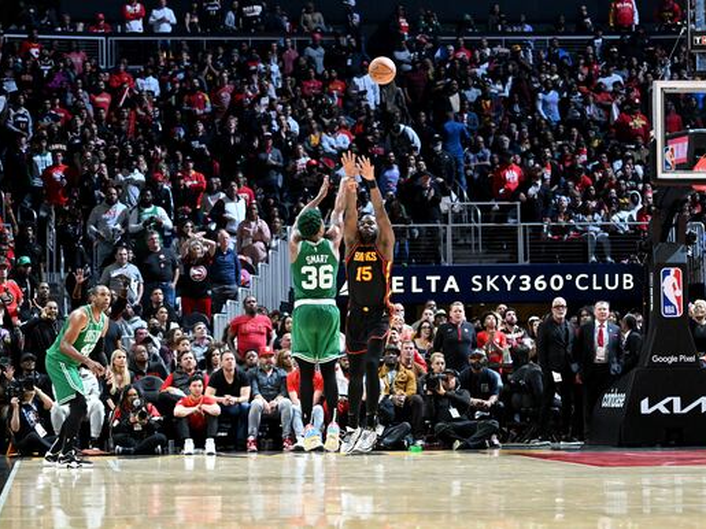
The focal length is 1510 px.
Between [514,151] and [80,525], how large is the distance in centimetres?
2132

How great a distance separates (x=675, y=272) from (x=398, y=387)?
3.75 metres

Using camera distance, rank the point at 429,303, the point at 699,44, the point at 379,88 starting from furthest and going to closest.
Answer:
the point at 379,88, the point at 429,303, the point at 699,44

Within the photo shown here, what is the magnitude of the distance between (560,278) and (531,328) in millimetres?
2480

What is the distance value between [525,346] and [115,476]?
8296 mm

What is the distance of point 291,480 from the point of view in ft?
39.7

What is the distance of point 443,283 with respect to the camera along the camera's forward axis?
24117 millimetres

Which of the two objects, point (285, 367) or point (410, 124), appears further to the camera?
point (410, 124)

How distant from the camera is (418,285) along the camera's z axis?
2409 centimetres

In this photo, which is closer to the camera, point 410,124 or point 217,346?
point 217,346

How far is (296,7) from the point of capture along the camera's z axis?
35.3m

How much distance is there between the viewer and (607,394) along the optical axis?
1808 cm

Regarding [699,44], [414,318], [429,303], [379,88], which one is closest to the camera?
[699,44]

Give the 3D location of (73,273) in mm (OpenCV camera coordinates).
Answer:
(-4188, 133, 22588)

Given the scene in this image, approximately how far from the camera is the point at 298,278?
49.8 ft

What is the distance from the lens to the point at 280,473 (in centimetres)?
1301

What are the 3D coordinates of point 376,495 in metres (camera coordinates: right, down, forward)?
(0.16, 1.61, 10.52)

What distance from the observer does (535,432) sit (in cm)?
1908

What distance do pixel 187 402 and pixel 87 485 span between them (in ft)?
20.3

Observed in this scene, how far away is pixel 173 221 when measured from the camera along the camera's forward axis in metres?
24.5

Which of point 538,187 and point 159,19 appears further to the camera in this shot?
point 159,19

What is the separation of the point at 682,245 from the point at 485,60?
49.8 ft

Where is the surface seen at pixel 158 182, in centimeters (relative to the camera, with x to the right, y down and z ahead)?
(-317, -133, 2455)
